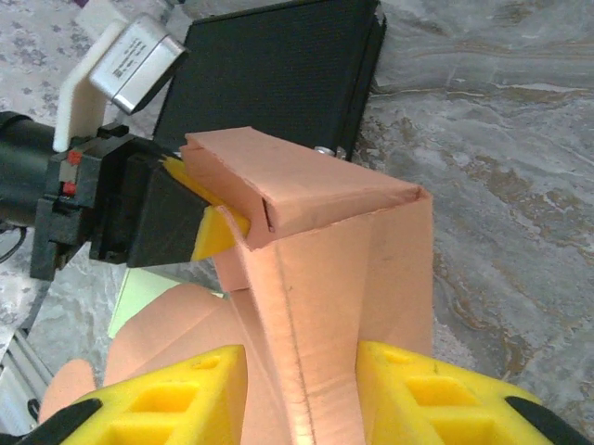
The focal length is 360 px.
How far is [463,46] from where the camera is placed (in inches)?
15.10

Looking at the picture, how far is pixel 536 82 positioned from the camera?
33.9 centimetres

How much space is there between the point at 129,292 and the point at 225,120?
0.887ft

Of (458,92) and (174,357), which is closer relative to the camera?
(174,357)

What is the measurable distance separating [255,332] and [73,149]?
13.2 centimetres

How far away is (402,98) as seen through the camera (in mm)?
405

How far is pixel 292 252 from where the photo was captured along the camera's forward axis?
7.1cm

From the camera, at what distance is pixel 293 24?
42.7 centimetres

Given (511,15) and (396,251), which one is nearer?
(396,251)

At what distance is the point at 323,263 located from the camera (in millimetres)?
73

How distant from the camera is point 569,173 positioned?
30.8 centimetres

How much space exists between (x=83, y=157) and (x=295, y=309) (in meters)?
0.133

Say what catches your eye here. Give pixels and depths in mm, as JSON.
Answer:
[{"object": "black panel", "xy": [278, 83], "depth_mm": 416}]

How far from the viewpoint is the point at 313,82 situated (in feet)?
1.280

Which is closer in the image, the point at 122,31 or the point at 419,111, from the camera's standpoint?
the point at 122,31

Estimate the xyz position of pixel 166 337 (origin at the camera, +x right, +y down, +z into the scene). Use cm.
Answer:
(-8.5, 7.4, 23.3)

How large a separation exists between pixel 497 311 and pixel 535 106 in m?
0.193

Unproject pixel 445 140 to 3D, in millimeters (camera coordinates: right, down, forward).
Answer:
(151, -85, 369)
